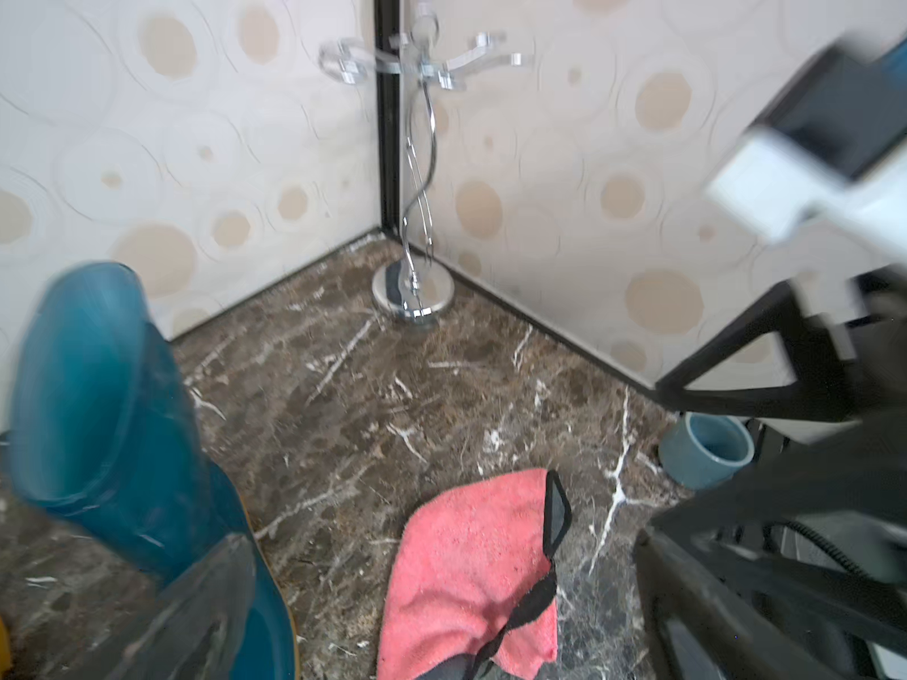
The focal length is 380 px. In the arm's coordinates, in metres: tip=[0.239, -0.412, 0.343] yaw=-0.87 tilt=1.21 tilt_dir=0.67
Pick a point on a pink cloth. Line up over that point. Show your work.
Pink cloth: at (470, 562)
Spot straight below the gripper: (405, 663)
Gap right in the picture ≈ 0.059 m
Gap up in the picture ≈ 0.073 m
Picture right, in the arm's axes = (cos(yaw), sin(yaw)) = (cos(-0.87), sin(-0.87)) = (0.645, -0.764)
Picture up, in the arm's axes = (-sin(yaw), cos(yaw)) = (0.764, 0.645)
Move = gap right × picture right + gap up × picture up = 0.059 × (0.645, -0.764) + 0.073 × (0.764, 0.645) = (0.094, 0.002) m
Goal = tip + move = (0.239, -0.412) + (0.094, 0.002) = (0.333, -0.410) m
Distance to move = √(0.094² + 0.002²) = 0.094 m
Lined up already (within 0.02 m)? 0.094 ≥ 0.02, so no
